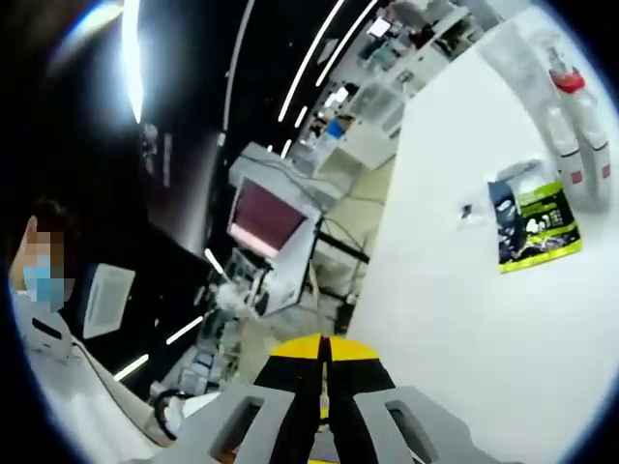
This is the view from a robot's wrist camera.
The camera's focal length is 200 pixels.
distance the surface at column 340, row 67 and the surface at column 296, row 215
Roughly is fine. -> about 5383 mm
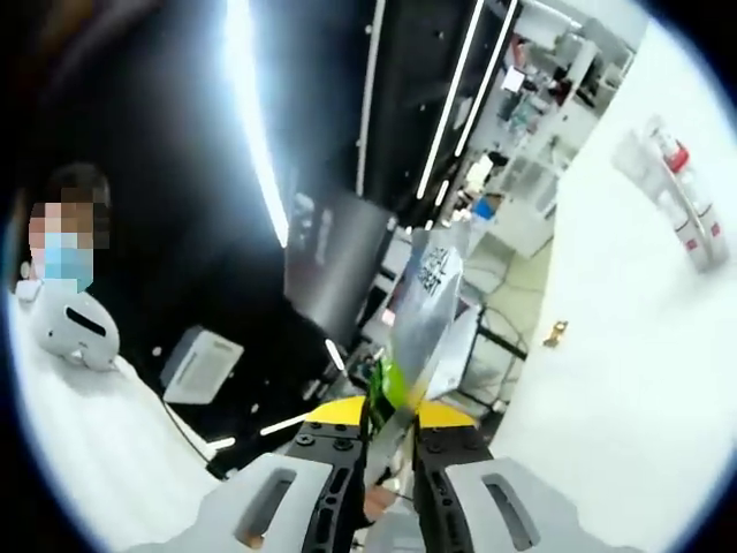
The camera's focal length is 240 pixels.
distance the surface at column 457, row 88 and the surface at column 255, row 267
Roughly is fine. -> about 4697 mm
